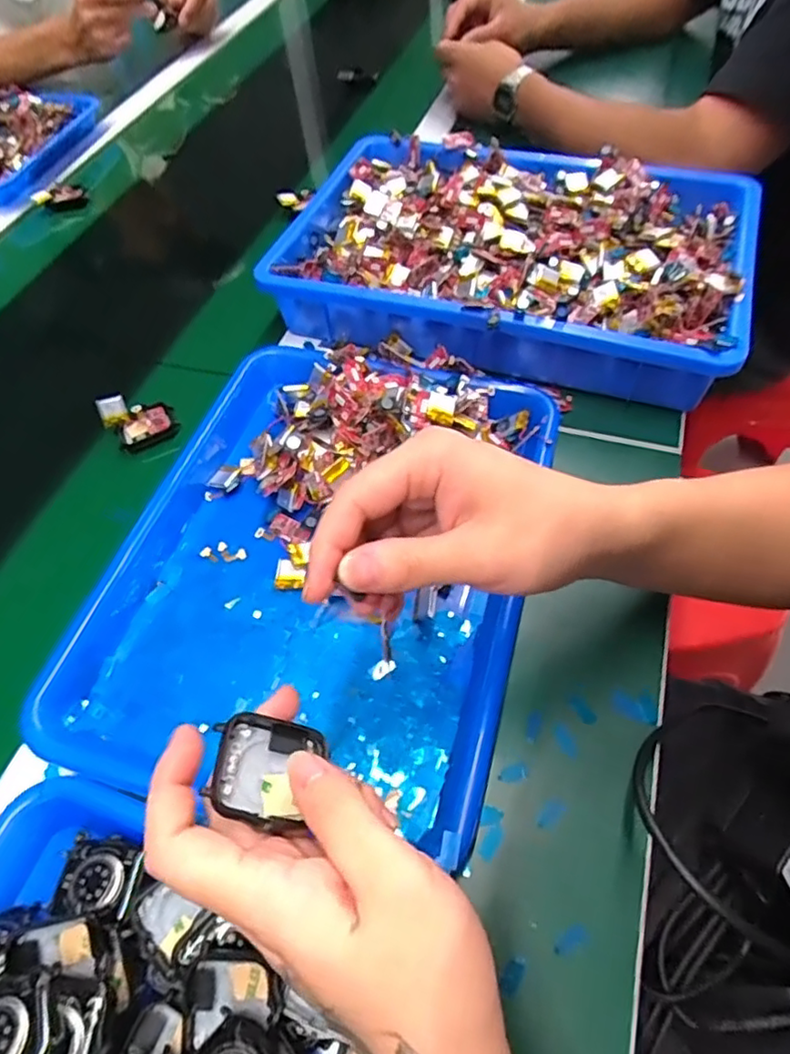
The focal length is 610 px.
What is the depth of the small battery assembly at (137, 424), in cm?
48.8
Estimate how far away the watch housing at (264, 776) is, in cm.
23.2
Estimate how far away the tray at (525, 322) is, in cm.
53.3
